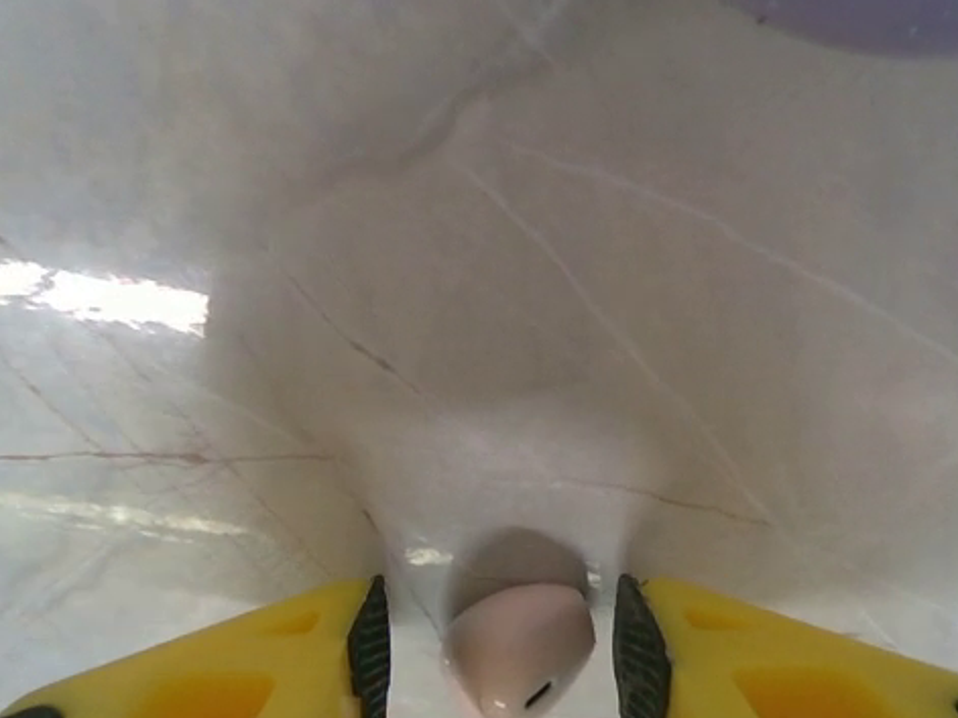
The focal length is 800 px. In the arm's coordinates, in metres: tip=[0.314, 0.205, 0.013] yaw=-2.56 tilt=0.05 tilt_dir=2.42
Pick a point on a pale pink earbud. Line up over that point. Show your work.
Pale pink earbud: at (519, 643)
Where the gripper would land: (499, 621)
Offset right in the picture ≈ 0.002 m
Offset up in the picture ≈ 0.002 m
Picture right, in the arm's axes = (cos(yaw), sin(yaw)) = (cos(-2.56), sin(-2.56)) = (-0.836, -0.549)
Picture up, in the arm's axes = (-sin(yaw), cos(yaw)) = (0.549, -0.836)
Move = offset right × picture right + offset up × picture up = 0.002 × (-0.836, -0.549) + 0.002 × (0.549, -0.836) = (-0.001, -0.003) m
New position = tip + move = (0.314, 0.205) + (-0.001, -0.003) = (0.313, 0.202) m
Length of the move = √((-0.001)² + (-0.003)²) = 0.003 m
Lined up already (within 0.02 m)? 0.003 < 0.02, so yes
